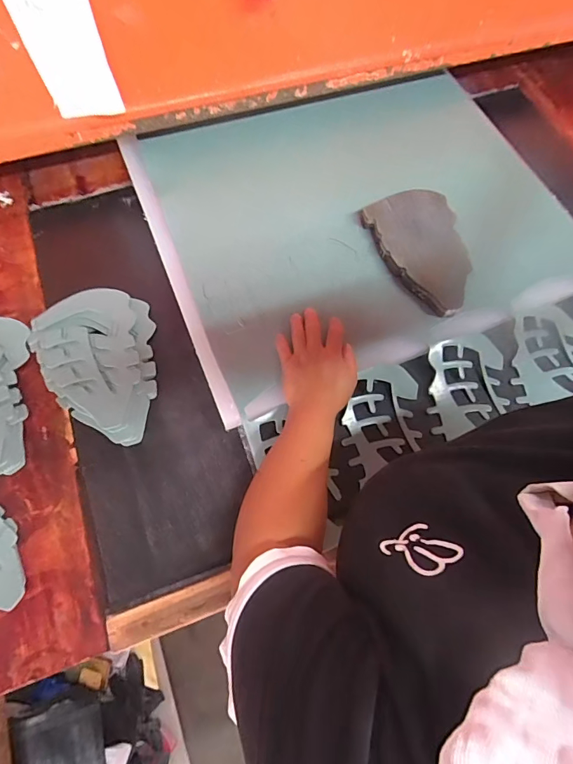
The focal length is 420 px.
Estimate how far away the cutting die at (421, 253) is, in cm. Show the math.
Edges: (390, 195), (457, 311)
Actual size ≈ 18.4 cm
Apparent size = √((457 − 390)² + (311 − 195)²) = 134 px
Distance from the camera = focal length × actual size / apparent size = 420 × 18.4 / 134 = 57.7 cm
